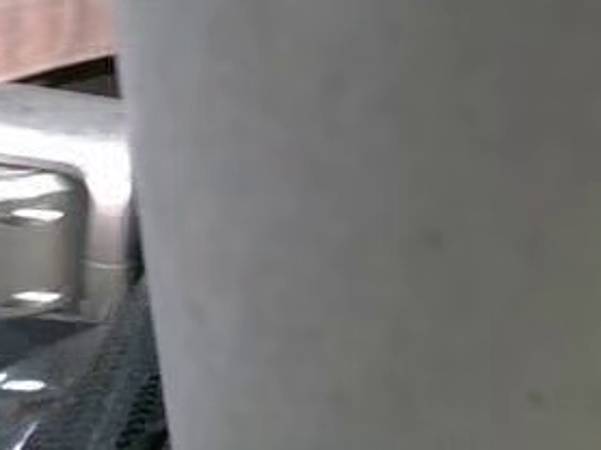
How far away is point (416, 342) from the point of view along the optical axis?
2.04 inches

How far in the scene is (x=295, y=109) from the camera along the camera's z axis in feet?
0.16

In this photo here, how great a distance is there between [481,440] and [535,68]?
0.02 meters

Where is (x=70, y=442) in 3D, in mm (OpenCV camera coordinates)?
(-17, 16, 69)

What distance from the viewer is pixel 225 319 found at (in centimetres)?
5.7

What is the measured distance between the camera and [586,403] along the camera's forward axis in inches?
2.07

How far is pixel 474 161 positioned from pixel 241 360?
21mm

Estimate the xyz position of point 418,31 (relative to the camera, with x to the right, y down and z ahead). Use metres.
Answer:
(0.006, -0.010, 0.044)

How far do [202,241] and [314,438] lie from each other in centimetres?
1.5

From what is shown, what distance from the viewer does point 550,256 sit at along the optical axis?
0.157 ft

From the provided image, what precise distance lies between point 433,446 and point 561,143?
0.070ft

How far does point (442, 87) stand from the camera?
0.04 meters

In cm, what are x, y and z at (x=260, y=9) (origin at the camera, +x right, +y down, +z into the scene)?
(-0.2, -1.2, 4.6)

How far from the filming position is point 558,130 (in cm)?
4.5

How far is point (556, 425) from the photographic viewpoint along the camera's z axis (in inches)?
2.10

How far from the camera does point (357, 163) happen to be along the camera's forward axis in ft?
0.16
